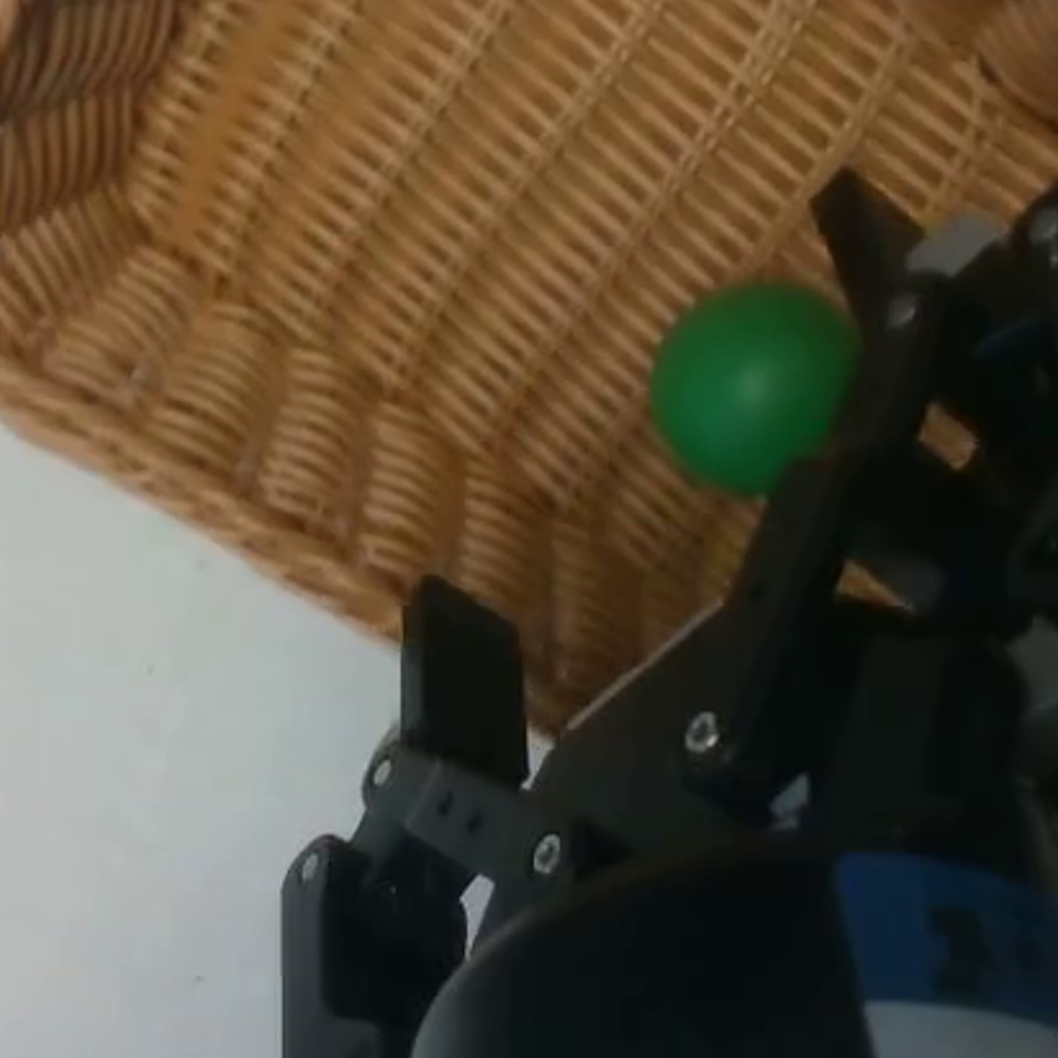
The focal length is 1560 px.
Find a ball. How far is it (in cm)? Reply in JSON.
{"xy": [753, 381], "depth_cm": 30.8}
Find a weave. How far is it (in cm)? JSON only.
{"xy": [281, 245], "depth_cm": 34.3}
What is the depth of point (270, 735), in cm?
41.6
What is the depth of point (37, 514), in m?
0.391
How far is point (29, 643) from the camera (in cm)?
40.9
